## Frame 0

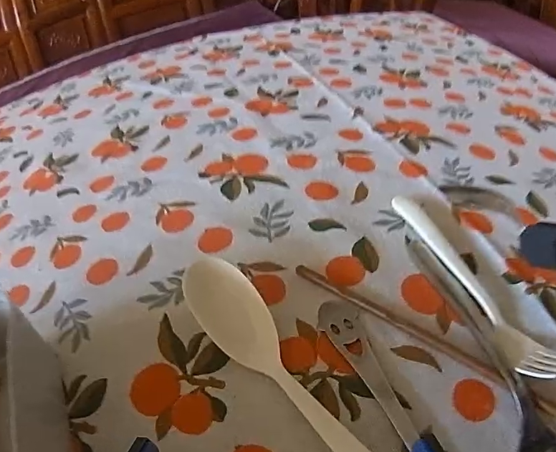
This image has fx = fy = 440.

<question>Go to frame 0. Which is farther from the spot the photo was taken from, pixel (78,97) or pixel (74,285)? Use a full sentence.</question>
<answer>From the camera's viewpoint, the farther of pixel (78,97) and pixel (74,285) is pixel (78,97).</answer>
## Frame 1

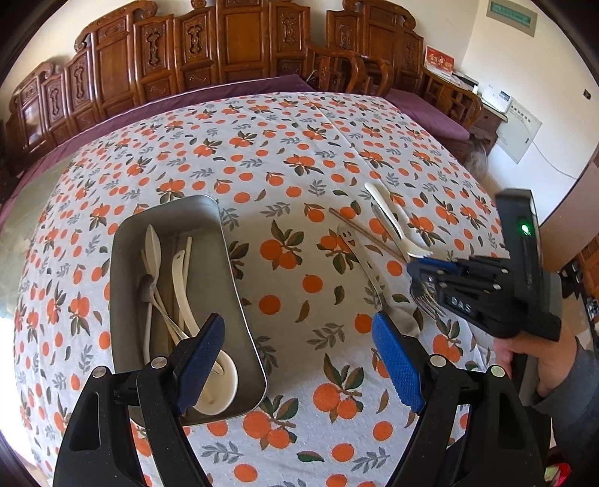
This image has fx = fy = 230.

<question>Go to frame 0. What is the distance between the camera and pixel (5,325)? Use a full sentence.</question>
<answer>Seen from the camera, pixel (5,325) lies at a depth of 189 mm.</answer>
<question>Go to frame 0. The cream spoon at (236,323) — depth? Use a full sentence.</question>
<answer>From where the picture was taken, the cream spoon at (236,323) is about 199 mm away.</answer>
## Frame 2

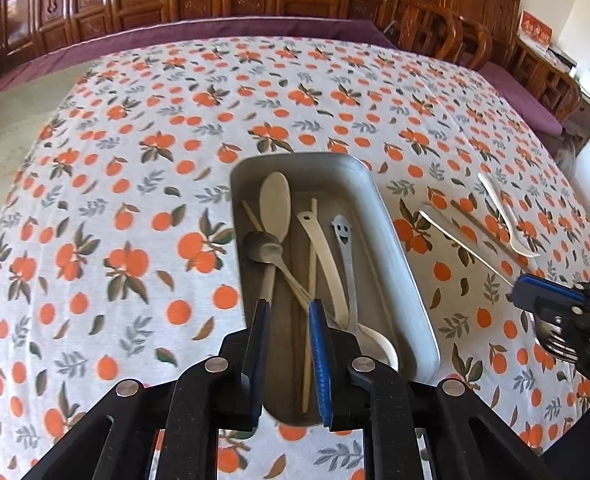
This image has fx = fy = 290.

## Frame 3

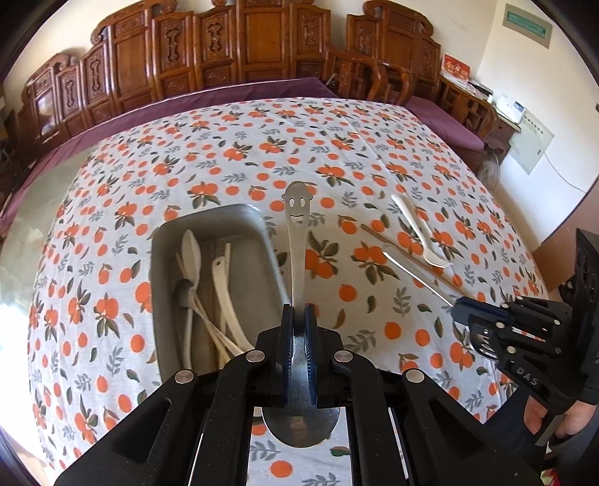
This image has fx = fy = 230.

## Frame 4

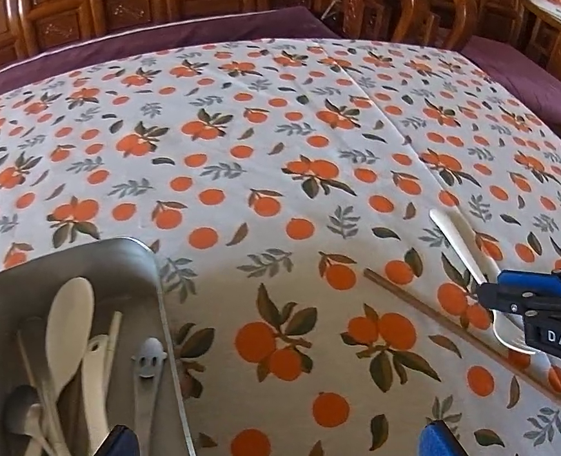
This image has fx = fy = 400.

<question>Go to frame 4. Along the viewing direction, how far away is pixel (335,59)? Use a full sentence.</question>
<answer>From the lens, pixel (335,59) is about 549 mm away.</answer>
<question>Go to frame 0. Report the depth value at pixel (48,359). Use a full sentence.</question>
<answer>The camera sees pixel (48,359) at a depth of 186 mm.</answer>
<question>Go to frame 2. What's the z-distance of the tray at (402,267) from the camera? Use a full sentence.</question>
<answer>The tray at (402,267) is at a depth of 210 mm.</answer>
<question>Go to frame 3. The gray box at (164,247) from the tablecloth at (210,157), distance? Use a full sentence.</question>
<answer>The distance separating the gray box at (164,247) and the tablecloth at (210,157) is roughly 217 mm.</answer>
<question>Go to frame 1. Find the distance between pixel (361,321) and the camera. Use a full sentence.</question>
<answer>Seen from the camera, pixel (361,321) lies at a depth of 220 mm.</answer>
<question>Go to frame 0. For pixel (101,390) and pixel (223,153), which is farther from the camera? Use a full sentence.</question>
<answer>As for pixel (101,390) and pixel (223,153), the farther away is pixel (223,153).</answer>
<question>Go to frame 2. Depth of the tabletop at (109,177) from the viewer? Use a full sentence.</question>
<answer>The tabletop at (109,177) is at a depth of 285 mm.</answer>
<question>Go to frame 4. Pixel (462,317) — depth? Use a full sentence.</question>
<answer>The photo places pixel (462,317) at a depth of 248 mm.</answer>
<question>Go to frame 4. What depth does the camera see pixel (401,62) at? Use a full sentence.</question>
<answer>In camera coordinates, pixel (401,62) has a depth of 573 mm.</answer>
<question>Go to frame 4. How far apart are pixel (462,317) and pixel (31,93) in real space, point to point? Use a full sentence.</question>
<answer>distance from pixel (462,317) to pixel (31,93) is roughly 614 mm</answer>
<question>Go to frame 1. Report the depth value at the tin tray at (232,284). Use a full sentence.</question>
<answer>Seen from the camera, the tin tray at (232,284) lies at a depth of 228 mm.</answer>
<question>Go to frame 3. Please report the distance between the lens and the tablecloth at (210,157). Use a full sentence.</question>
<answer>Seen from the camera, the tablecloth at (210,157) lies at a depth of 365 mm.</answer>
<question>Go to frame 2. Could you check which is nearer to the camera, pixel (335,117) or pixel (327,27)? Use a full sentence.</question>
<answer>Comparing how far pixel (335,117) and pixel (327,27) are from the camera, the nearer is pixel (335,117).</answer>
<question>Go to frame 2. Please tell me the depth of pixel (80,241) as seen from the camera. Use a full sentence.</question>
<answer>Pixel (80,241) is at a depth of 240 mm.</answer>
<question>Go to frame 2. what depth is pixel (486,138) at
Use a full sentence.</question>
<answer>The range from the camera to pixel (486,138) is 419 mm.</answer>
